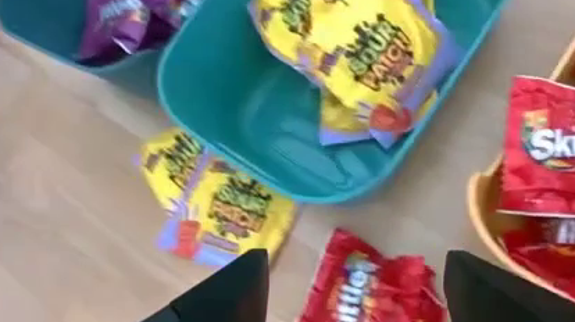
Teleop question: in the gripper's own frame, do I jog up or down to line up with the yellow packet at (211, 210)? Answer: down
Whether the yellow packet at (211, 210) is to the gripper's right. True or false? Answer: false
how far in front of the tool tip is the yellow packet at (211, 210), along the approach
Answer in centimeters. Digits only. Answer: 17.7
